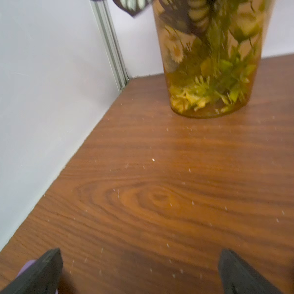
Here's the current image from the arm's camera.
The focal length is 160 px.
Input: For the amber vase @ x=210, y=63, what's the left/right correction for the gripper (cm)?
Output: right 10.7cm
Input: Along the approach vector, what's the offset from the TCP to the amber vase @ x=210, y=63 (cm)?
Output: approx. 20.8cm
